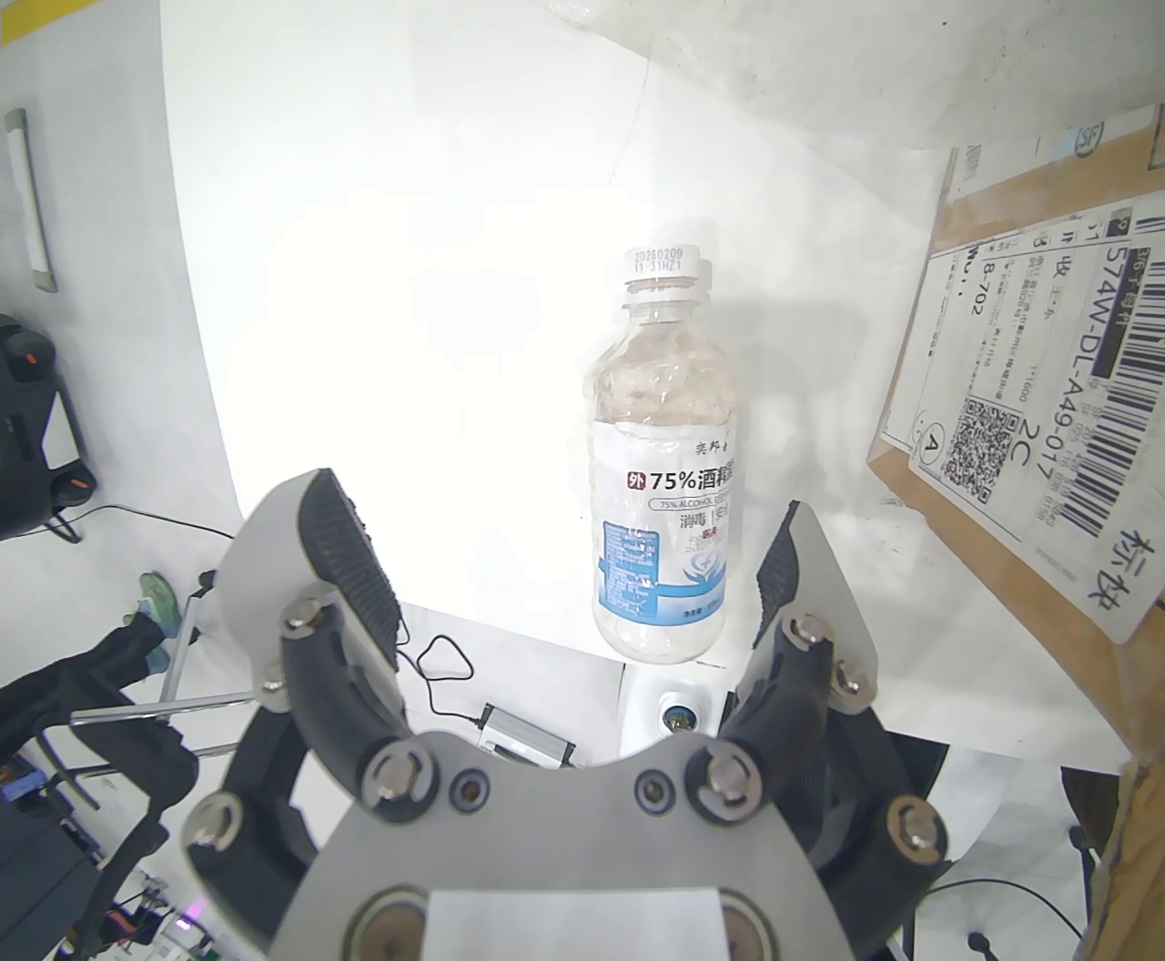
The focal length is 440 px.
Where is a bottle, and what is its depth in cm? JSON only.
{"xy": [661, 395], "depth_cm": 16.1}
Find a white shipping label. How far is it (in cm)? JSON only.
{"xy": [1038, 419], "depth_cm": 10.1}
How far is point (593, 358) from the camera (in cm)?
21.8
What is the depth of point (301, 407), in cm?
28.0
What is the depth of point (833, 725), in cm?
7.9
